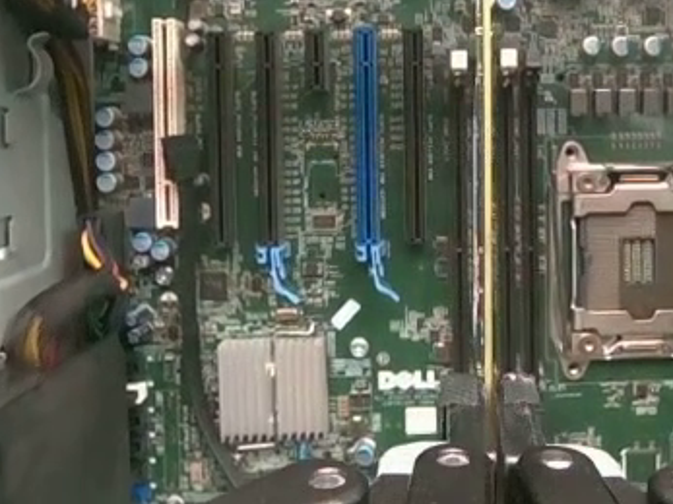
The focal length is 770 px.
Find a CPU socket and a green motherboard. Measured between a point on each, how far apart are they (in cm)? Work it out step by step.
CPU socket: pixel (639, 256), depth ≈ 33.0 cm
Green motherboard: pixel (652, 43), depth ≈ 32.3 cm
Offset in the image plane ≈ 9.1 cm
Depth offset = 33.0 - 32.3 = 0.7 cm
Straight-line distance = √(offset in the image plane² + depth offset²) = √(9.1² + 0.7²) = 9.1 cm
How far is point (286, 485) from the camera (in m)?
0.098
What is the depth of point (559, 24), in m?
0.329
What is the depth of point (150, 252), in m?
0.322
